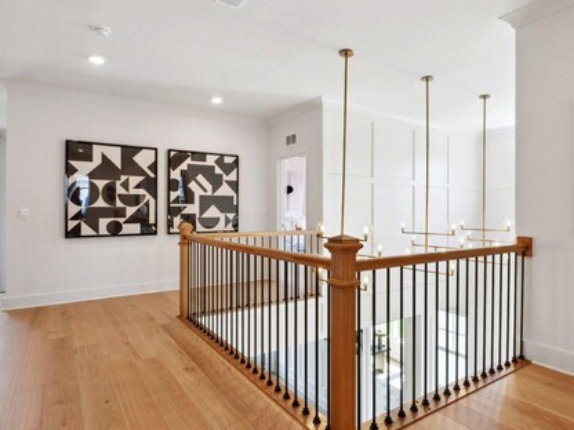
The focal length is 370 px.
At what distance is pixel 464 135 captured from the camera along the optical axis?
691 centimetres

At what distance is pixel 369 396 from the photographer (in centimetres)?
664

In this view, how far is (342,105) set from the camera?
516 cm

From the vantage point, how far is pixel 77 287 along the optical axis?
15.6 feet

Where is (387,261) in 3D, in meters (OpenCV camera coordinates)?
(0.55, 0.25, 1.98)

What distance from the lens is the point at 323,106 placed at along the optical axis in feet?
16.4

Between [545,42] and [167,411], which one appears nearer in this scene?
[167,411]

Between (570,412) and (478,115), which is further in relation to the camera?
(478,115)

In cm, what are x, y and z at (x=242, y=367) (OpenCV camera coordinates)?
(-33, 113, 273)

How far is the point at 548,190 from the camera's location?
268 centimetres

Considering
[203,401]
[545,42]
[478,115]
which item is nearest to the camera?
[203,401]

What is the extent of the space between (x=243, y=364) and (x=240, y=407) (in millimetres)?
575

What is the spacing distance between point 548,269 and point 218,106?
449 cm

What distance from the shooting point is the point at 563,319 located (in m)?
2.59

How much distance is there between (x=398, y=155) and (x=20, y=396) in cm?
533

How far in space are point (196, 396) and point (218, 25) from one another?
2834 millimetres

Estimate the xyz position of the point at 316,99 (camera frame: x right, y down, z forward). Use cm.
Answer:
(41, -158, 501)

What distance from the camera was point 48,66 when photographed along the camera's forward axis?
399 centimetres

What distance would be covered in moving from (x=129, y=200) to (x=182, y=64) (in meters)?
2.07

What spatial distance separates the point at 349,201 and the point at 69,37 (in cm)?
372

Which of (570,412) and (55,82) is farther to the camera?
(55,82)

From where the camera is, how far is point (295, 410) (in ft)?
7.03

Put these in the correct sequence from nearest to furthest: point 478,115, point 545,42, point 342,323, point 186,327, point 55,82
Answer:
point 342,323 < point 545,42 < point 186,327 < point 55,82 < point 478,115
